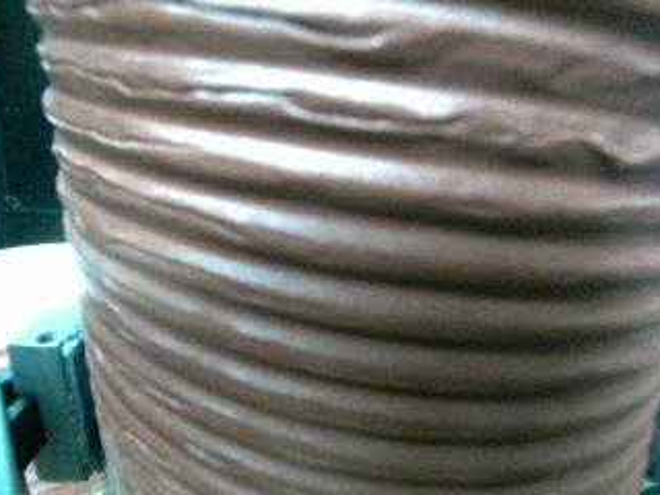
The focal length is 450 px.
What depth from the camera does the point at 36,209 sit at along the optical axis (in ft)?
4.08

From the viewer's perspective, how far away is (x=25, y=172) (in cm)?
122.1

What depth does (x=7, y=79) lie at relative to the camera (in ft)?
3.74

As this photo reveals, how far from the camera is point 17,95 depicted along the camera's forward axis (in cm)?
115.7

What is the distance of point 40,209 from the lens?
1.25 m

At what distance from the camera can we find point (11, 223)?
48.47 inches
